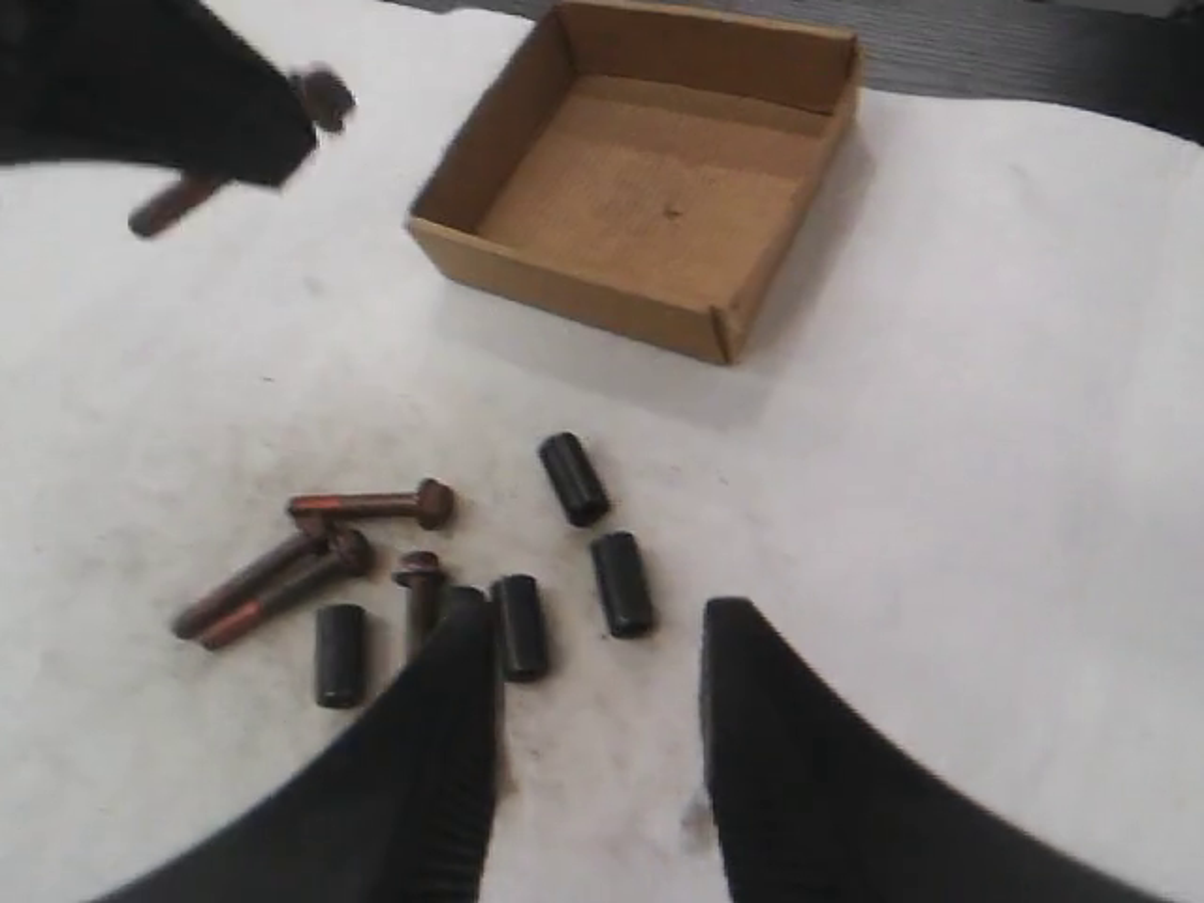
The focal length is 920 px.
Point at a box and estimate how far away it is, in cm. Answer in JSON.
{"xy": [565, 290], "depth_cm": 38.7}
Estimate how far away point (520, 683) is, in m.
0.331
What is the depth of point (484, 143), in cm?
44.1
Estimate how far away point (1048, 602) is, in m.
0.303
